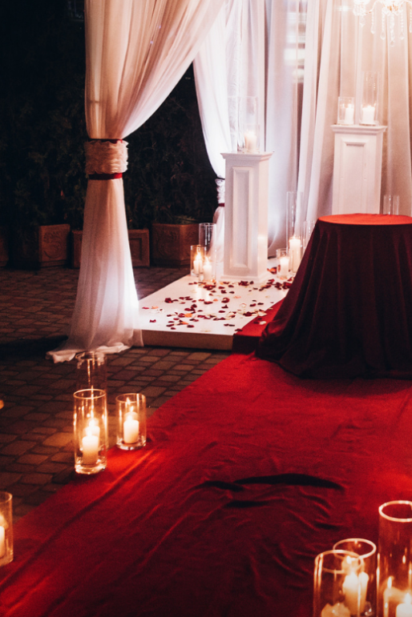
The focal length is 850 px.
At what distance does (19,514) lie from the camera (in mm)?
3190

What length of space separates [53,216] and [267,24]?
2.76 metres

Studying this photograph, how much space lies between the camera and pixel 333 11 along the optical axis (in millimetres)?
7549

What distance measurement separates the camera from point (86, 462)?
3478 mm

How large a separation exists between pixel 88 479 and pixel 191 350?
209 cm

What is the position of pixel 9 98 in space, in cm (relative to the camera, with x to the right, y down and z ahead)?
(-191, -204, 814)

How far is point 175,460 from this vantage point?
3641 millimetres

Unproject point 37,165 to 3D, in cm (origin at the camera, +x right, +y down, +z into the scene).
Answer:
(-165, -140, 822)

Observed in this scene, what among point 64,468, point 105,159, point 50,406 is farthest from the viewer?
point 105,159

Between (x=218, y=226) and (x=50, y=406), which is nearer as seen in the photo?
(x=50, y=406)

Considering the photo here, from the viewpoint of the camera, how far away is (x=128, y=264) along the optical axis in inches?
211

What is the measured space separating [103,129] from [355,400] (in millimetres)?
2270

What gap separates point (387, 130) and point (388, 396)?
153 inches

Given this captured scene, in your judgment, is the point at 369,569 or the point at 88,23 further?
the point at 88,23

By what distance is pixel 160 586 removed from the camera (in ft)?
8.82

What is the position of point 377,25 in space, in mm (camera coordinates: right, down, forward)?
(1540, -2540, 7516)

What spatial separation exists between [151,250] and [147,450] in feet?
15.8

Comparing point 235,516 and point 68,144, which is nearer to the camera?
point 235,516

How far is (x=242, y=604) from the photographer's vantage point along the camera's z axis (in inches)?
102

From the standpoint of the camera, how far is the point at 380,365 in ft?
15.7

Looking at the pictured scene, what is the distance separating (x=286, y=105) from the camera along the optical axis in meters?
7.79

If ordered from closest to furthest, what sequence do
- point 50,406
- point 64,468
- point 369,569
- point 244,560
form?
point 369,569, point 244,560, point 64,468, point 50,406

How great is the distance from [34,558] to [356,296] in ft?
8.60
